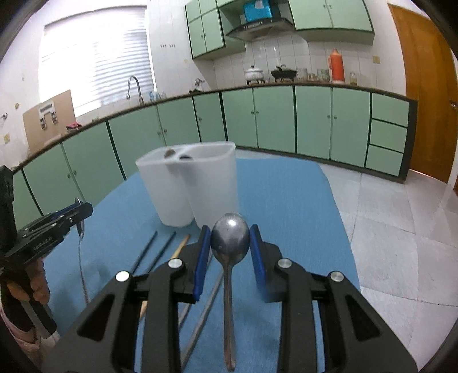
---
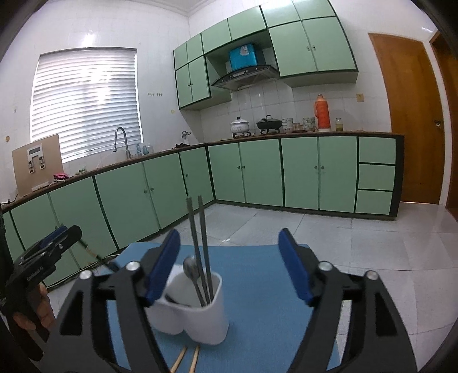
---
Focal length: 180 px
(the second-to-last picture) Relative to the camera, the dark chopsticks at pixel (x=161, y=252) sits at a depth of 239 millimeters.
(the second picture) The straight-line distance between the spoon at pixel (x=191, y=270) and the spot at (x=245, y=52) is 2227 millimeters.
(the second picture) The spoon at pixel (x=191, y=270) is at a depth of 229 millimeters.
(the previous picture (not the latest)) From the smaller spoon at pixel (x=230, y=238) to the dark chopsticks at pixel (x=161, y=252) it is 181 millimeters.
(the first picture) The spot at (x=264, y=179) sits 393 millimeters from the camera.
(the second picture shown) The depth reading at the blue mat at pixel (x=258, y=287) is 322 millimeters.
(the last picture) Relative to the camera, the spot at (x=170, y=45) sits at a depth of 1982 millimeters.
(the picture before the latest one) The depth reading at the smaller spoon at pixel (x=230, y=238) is 106 millimeters.
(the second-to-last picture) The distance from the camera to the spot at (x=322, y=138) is 1433 millimeters.
